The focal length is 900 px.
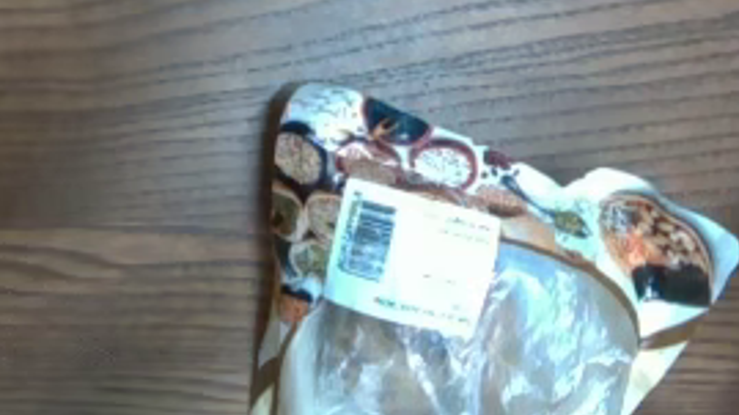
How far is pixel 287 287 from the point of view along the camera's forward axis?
0.29 meters

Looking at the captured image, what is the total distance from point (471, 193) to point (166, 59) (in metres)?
0.11

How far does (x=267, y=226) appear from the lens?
312 mm

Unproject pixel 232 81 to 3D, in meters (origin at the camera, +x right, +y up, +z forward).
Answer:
(-0.048, 0.044, 0.305)

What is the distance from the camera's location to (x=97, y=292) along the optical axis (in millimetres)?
304

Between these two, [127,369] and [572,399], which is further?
[127,369]

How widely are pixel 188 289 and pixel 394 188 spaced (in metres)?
0.09

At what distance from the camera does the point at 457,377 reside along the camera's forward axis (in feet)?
0.93

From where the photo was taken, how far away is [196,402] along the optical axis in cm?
31.4

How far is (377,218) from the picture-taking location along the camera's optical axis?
27.3 cm

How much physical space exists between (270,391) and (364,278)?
64 mm

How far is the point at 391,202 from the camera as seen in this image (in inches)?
10.76

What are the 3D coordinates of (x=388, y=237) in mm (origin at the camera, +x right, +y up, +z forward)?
(5, -9, 273)

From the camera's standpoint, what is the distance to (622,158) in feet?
1.09

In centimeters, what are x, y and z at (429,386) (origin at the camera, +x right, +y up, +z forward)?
(1.8, -5.5, 28.1)

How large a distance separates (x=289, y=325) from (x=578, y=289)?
0.09m

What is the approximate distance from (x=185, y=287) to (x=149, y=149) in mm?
49

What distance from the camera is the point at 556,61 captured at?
12.82 inches

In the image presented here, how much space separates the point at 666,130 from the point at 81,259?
0.21 meters

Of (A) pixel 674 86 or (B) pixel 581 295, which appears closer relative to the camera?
(B) pixel 581 295

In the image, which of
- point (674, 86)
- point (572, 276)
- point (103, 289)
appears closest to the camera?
point (572, 276)

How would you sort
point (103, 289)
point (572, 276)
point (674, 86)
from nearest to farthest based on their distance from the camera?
point (572, 276) < point (103, 289) < point (674, 86)

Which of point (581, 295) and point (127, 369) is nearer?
point (581, 295)
